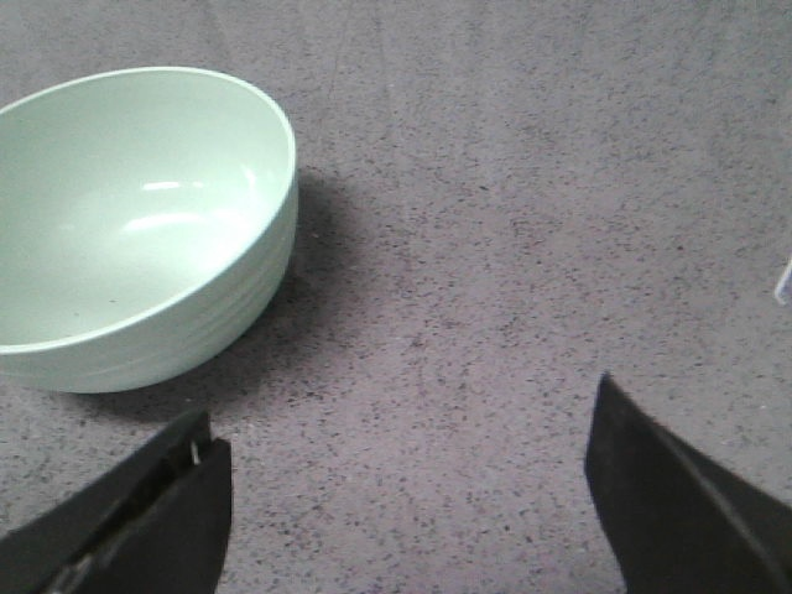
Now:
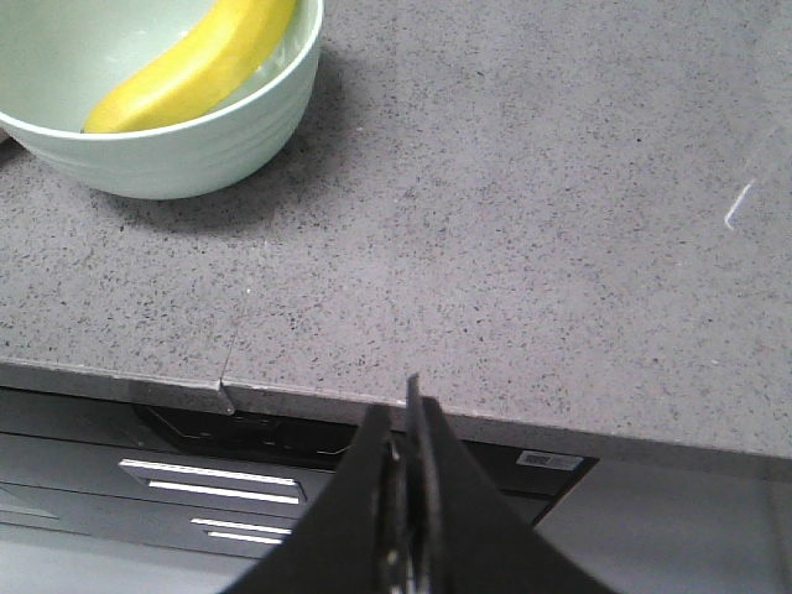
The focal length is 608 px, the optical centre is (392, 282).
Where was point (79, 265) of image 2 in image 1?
[31, 478]
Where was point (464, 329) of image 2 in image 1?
[505, 527]
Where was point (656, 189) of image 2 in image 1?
[713, 309]
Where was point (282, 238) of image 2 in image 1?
[270, 416]
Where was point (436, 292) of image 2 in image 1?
[463, 474]
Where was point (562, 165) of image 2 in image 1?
[594, 288]
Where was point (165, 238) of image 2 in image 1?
[132, 431]
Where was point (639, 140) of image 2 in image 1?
[680, 248]
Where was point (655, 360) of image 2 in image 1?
hidden
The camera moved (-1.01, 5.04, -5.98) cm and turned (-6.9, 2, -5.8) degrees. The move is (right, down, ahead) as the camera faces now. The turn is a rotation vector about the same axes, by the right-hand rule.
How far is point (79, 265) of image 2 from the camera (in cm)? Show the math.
In image 1: (31, 478)
Lens distortion: small
Corrected for the turn = (31, 478) rotated by (6.9, -2, 5.8) degrees = (-2, 365)
Parallax in y = 365 - 265 = 100 px
Pixels from centre = 365 - 282 = 83 px
Depth = (focal length * move down - pixels from centre * move ahead) / parallax = (608 * 5.04 - 83 * (-5.98)) / 100 = (3064.32 - (-496.34)) / 100 = 3560.66 / 100 = 35.6 cm
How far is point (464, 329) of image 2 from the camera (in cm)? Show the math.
In image 1: (505, 527)
Lens distortion: small
Corrected for the turn = (505, 527) rotated by (6.9, -2, 5.8) degrees = (459, 453)
Parallax in y = 453 - 329 = 124 px
Pixels from centre = 453 - 282 = 171 px
Depth = (focal length * move down - pixels from centre * move ahead) / parallax = (608 * 5.04 - 171 * (-5.98)) / 124 = (3064.32 - (-1022.58)) / 124 = 4086.9 / 124 = 33.0 cm
